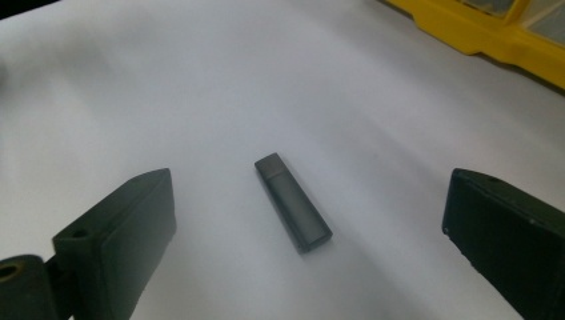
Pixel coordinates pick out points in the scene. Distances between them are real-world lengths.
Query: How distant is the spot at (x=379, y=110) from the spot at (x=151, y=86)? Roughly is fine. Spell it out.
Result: Eighteen centimetres.
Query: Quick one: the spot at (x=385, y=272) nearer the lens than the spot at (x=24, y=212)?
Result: Yes.
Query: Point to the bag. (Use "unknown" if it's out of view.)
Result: unknown
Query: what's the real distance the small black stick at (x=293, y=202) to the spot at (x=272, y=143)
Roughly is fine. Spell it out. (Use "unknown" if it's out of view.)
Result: Five centimetres.
